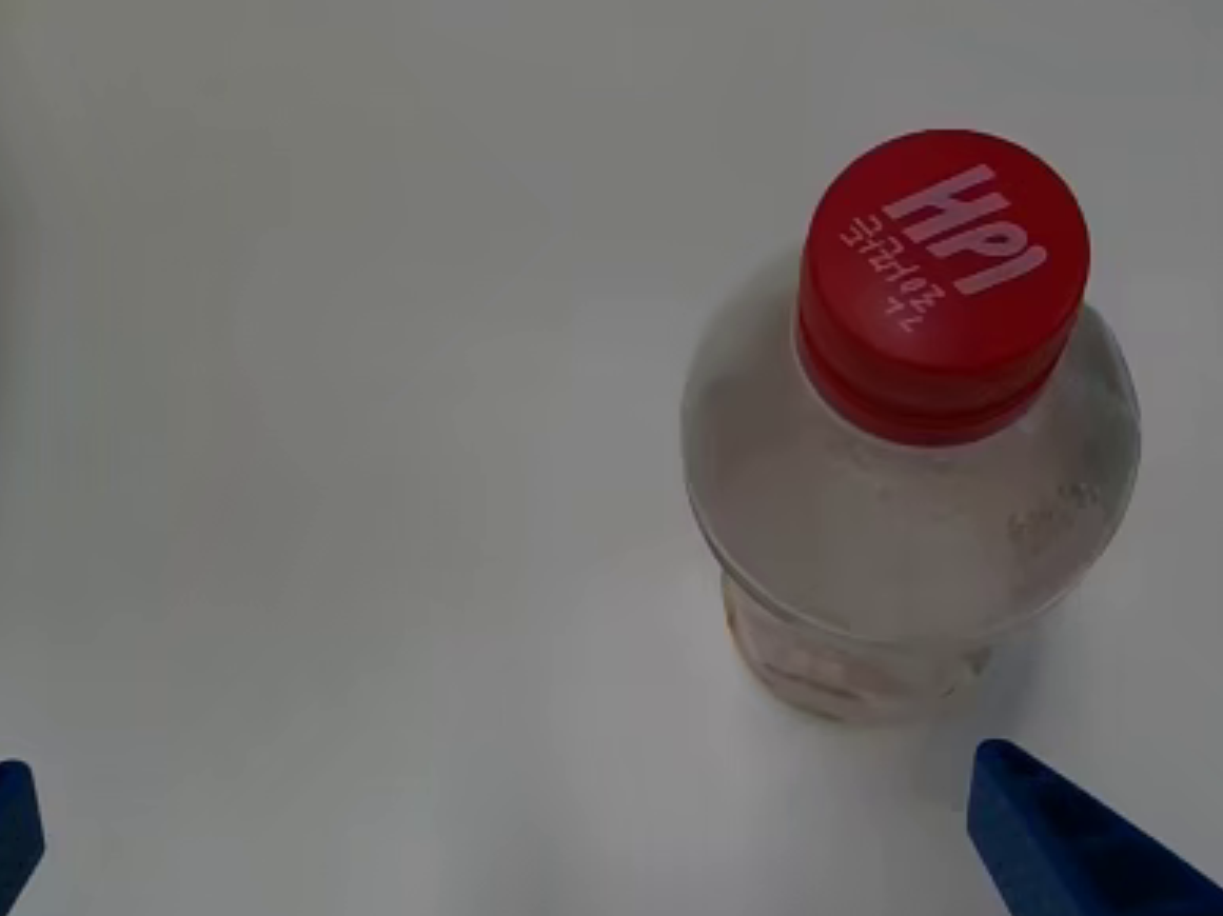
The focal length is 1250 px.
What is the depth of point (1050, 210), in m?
0.13
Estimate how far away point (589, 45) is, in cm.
39.3
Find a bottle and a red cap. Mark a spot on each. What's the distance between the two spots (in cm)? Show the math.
Bottle: pixel (883, 456), depth ≈ 15.7 cm
Red cap: pixel (924, 289), depth ≈ 13.1 cm
Gap in the image plane ≈ 1.8 cm
Depth gap = 15.7 − 13.1 = 2.6 cm
Straight-line distance = √(gap in the image plane² + depth gap²) = √(1.8² + 2.6²) = 3.2 cm
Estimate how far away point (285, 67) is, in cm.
41.6
